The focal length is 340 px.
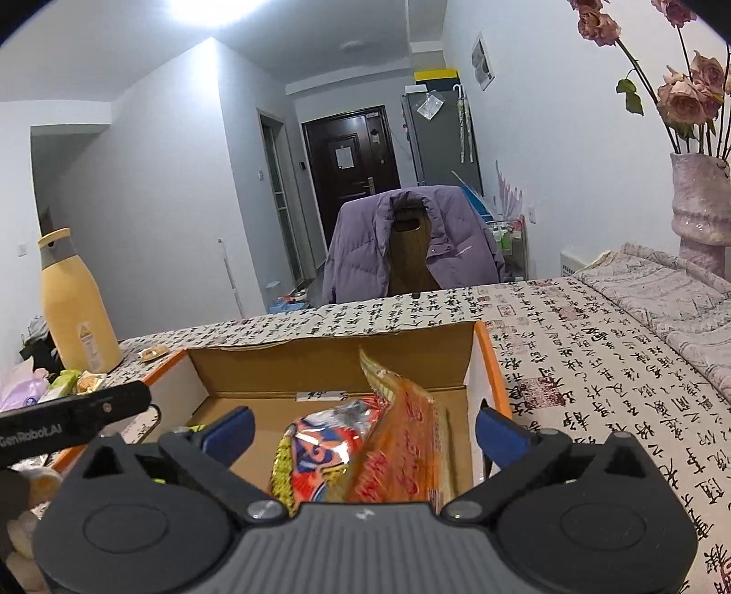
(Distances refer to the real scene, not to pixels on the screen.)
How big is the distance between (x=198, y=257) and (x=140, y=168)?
1091 millimetres

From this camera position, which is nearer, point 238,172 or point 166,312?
point 238,172

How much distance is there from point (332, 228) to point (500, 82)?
3.384 metres

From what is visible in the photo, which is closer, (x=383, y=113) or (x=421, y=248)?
(x=421, y=248)

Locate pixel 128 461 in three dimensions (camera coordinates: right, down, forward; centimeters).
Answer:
(-5.8, 3.2, 6.3)

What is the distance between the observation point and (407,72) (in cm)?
348.0

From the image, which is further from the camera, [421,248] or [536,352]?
[421,248]

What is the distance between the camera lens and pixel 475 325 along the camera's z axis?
0.917ft

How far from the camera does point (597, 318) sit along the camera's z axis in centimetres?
37.9

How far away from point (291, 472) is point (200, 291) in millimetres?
2950

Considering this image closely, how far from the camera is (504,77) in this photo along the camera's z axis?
133.8 centimetres

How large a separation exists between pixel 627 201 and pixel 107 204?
387.8 cm

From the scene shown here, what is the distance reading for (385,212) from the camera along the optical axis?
105.7cm

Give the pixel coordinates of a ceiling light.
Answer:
(208, 11)

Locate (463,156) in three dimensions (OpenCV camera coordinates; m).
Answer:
(0.815, -1.470, 2.532)

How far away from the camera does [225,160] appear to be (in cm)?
230.0

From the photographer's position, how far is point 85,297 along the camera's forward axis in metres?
0.481

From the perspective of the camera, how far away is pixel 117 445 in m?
0.068
